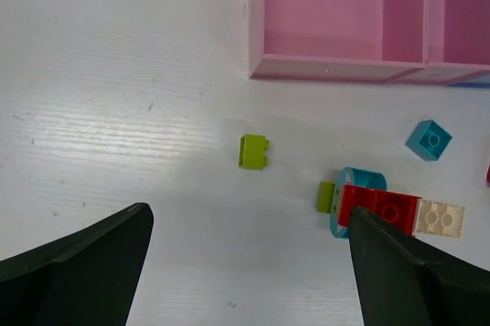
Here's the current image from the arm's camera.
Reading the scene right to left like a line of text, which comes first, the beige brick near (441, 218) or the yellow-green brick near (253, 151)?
The beige brick
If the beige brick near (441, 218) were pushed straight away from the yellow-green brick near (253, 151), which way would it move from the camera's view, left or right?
Right
